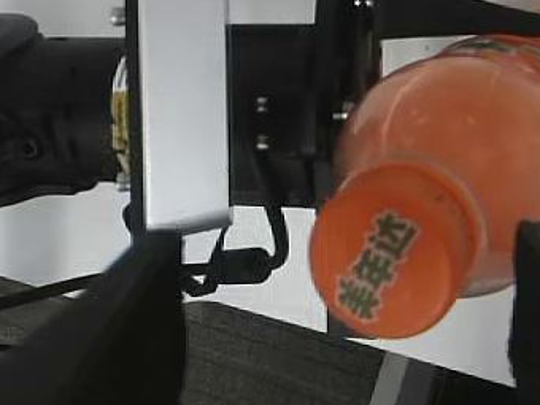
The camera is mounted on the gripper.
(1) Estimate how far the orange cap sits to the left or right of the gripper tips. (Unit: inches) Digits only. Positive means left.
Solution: -0.3
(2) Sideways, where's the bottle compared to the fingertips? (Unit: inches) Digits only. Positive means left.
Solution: -1.0
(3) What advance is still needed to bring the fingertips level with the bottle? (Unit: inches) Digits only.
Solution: 2.0
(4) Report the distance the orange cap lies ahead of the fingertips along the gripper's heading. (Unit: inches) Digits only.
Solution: 0.7
